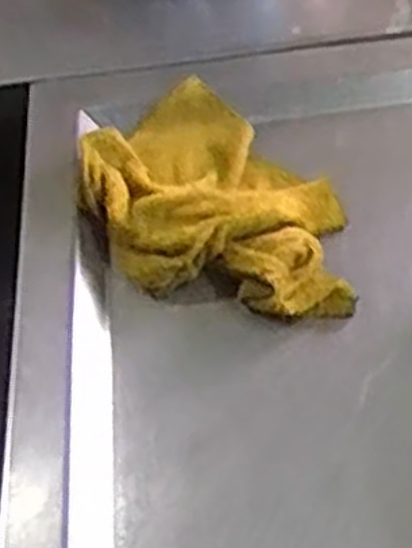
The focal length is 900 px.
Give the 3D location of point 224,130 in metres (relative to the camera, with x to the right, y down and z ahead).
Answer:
(0.015, -0.111, 0.697)

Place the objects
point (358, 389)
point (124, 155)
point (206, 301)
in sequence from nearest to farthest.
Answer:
point (358, 389) → point (206, 301) → point (124, 155)

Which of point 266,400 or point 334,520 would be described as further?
point 266,400

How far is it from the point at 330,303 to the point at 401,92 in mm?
220

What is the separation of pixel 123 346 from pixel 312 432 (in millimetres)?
137

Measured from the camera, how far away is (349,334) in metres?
0.571

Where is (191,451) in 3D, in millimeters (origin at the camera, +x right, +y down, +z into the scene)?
(-8, 104, 537)

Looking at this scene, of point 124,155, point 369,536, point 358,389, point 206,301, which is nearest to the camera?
point 369,536

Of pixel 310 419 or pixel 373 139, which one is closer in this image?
pixel 310 419

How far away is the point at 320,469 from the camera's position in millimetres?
516

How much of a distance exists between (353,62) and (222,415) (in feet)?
1.062

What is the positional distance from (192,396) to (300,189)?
167 mm

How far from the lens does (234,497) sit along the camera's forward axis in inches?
20.43

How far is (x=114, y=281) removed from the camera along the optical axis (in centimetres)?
61.2

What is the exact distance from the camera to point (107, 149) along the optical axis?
67.2 centimetres

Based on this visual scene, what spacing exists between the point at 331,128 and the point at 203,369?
0.234m

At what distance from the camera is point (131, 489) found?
524 mm

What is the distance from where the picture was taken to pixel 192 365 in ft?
1.884

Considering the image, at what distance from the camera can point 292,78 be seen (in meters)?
0.713

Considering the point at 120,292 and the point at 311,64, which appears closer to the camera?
the point at 120,292

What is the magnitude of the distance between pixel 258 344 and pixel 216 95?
227 millimetres

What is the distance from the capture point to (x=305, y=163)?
0.673 meters

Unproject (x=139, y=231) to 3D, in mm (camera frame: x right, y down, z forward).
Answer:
(-43, -28, 601)
